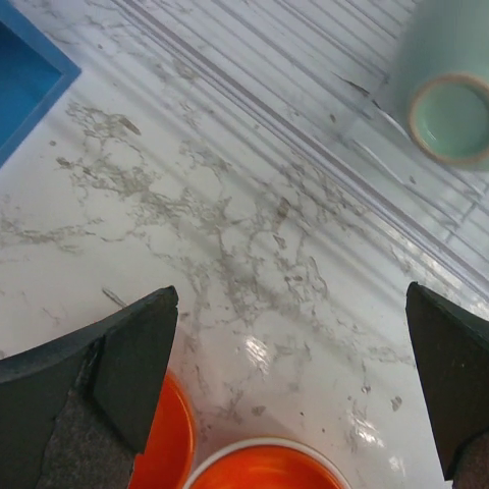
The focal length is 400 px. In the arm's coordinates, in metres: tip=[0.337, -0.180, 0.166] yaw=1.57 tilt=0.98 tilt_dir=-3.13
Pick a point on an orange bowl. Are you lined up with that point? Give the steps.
Orange bowl: pixel (163, 468)
Going straight down, the gripper lands at: (298, 290)
Gap right in the picture ~ -0.089 m
Gap up in the picture ~ -0.115 m
Picture right, in the arm's axes = (cos(yaw), sin(yaw)) = (cos(1.57), sin(1.57)) = (0.001, 1.000)
Picture up, in the arm's axes = (-sin(yaw), cos(yaw)) = (-1.000, 0.001)
Move = gap right * picture right + gap up * picture up = -0.089 * (0.001, 1.000) + (-0.115) * (-1.000, 0.001) = (0.115, -0.089) m
New position = tip + move = (0.337, -0.180) + (0.115, -0.089) = (0.452, -0.269) m
Length of the move = sqrt(0.115**2 + (-0.089)**2) = 0.145 m
Lined up (within 0.02 m)? 0.145 >= 0.02, so no
